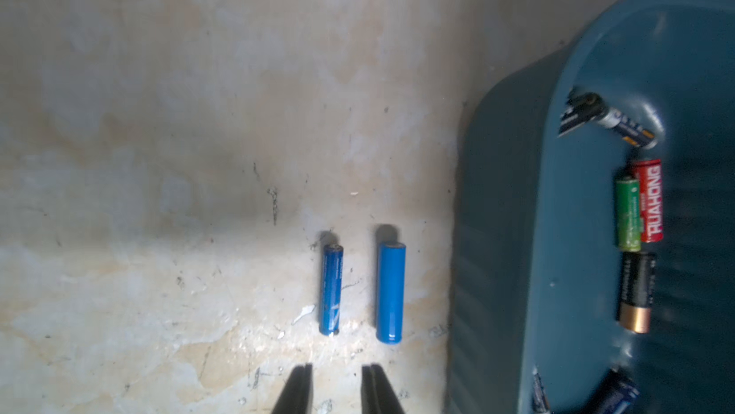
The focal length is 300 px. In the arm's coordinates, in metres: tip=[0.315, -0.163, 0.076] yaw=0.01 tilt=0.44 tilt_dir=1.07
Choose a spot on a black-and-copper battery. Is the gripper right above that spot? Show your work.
Black-and-copper battery: at (637, 290)
Where the gripper would land: (322, 308)
Offset right in the picture ≈ 0.197 m
Offset up in the picture ≈ -0.006 m (as if seen from straight overhead; perspective puts the point's pixel above the landing spot)
Picture right, in the arm's axes = (cos(yaw), sin(yaw)) = (cos(0.01), sin(0.01)) = (1.000, 0.010)
Picture up, in the arm's axes = (-sin(yaw), cos(yaw)) = (-0.010, 1.000)
Move = offset right · picture right + offset up · picture up = 0.197 · (1.000, 0.010) + (-0.006) · (-0.010, 1.000) = (0.197, -0.004) m
Goal = tip + move = (0.315, -0.163) + (0.197, -0.004) = (0.512, -0.167) m
Length of the move = √(0.197² + (-0.004)²) = 0.197 m
Lined up (within 0.02 m)? 0.197 ≥ 0.02, so no
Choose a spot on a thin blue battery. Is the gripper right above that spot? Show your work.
Thin blue battery: at (332, 287)
Where the gripper would land: (322, 308)
Offset right in the picture ≈ 0.005 m
Offset up in the picture ≈ 0.010 m
Picture right, in the arm's axes = (cos(yaw), sin(yaw)) = (cos(0.01), sin(0.01)) = (1.000, 0.010)
Picture up, in the arm's axes = (-sin(yaw), cos(yaw)) = (-0.010, 1.000)
Move = offset right · picture right + offset up · picture up = 0.005 · (1.000, 0.010) + 0.010 · (-0.010, 1.000) = (0.005, 0.010) m
Goal = tip + move = (0.315, -0.163) + (0.005, 0.010) = (0.320, -0.153) m
Length of the move = √(0.005² + 0.010²) = 0.011 m
Lined up (within 0.02 m)? 0.011 < 0.02, so yes
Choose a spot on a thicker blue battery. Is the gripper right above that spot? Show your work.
Thicker blue battery: at (389, 290)
Where the gripper would land: (322, 308)
Offset right in the picture ≈ 0.034 m
Offset up in the picture ≈ 0.008 m
Picture right, in the arm's axes = (cos(yaw), sin(yaw)) = (cos(0.01), sin(0.01)) = (1.000, 0.010)
Picture up, in the arm's axes = (-sin(yaw), cos(yaw)) = (-0.010, 1.000)
Move = offset right · picture right + offset up · picture up = 0.034 · (1.000, 0.010) + 0.008 · (-0.010, 1.000) = (0.034, 0.008) m
Goal = tip + move = (0.315, -0.163) + (0.034, 0.008) = (0.349, -0.155) m
Length of the move = √(0.034² + 0.008²) = 0.035 m
Lined up (within 0.02 m)? 0.035 ≥ 0.02, so no
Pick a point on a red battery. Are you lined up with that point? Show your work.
Red battery: at (650, 200)
Where the gripper would land: (322, 308)
Offset right in the picture ≈ 0.194 m
Offset up in the picture ≈ 0.047 m
Picture right, in the arm's axes = (cos(yaw), sin(yaw)) = (cos(0.01), sin(0.01)) = (1.000, 0.010)
Picture up, in the arm's axes = (-sin(yaw), cos(yaw)) = (-0.010, 1.000)
Move = offset right · picture right + offset up · picture up = 0.194 · (1.000, 0.010) + 0.047 · (-0.010, 1.000) = (0.194, 0.049) m
Goal = tip + move = (0.315, -0.163) + (0.194, 0.049) = (0.509, -0.114) m
Length of the move = √(0.194² + 0.049²) = 0.200 m
Lined up (within 0.02 m)? 0.200 ≥ 0.02, so no
